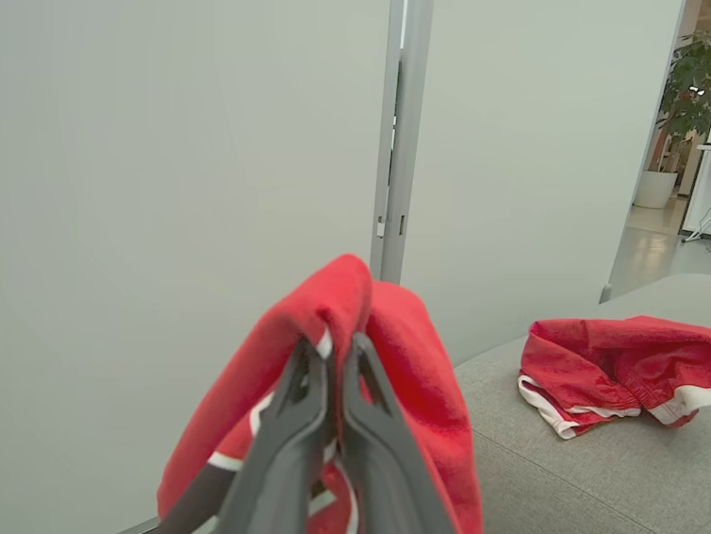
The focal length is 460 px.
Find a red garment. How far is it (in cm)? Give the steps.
Location: (605, 368)
Edges: (634, 317), (638, 413)
Size in the image = √((638 − 634)² + (413 − 317)²) = 96 px
Actual size ≈ 9.9 cm
Distance from the camera = focal length × actual size ÷ size in the image = 460 × 9.9 ÷ 96 = 47.4 cm
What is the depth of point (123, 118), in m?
0.474
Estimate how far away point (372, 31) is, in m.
0.627
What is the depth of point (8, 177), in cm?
43.2
